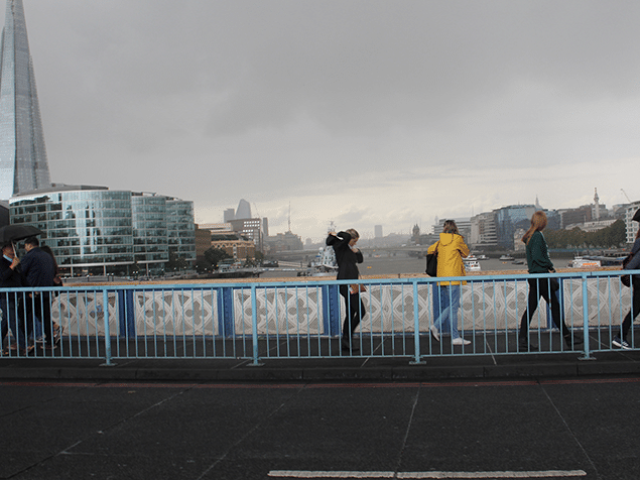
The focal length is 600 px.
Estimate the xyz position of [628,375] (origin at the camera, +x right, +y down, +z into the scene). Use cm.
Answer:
(374, 165, 748)

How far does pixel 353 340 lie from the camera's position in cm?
999

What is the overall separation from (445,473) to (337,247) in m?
5.46

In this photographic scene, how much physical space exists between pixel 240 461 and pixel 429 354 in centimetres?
433

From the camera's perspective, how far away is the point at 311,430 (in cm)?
552

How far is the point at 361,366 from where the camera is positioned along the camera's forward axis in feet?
26.5

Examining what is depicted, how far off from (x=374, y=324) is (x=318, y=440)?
6409 millimetres

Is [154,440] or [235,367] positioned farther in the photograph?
[235,367]

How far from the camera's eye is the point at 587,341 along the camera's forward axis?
8081mm

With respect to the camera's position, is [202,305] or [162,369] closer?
[162,369]

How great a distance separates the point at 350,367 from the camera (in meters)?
8.08

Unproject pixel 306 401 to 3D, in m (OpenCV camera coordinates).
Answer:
(-0.15, 1.79, 6.65)

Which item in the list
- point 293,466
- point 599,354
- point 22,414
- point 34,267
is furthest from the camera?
point 34,267

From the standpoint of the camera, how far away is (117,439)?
5.34 metres

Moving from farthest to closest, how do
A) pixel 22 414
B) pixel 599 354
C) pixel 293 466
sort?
pixel 599 354
pixel 22 414
pixel 293 466

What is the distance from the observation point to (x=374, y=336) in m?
10.7

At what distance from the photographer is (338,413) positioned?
20.0 feet

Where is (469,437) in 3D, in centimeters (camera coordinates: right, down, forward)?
(126, 167, 516)

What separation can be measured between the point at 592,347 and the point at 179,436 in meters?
6.30

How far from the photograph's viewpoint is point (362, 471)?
4407 millimetres

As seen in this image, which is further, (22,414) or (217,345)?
(217,345)

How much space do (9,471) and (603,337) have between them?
8560mm

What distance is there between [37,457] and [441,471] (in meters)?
3.25
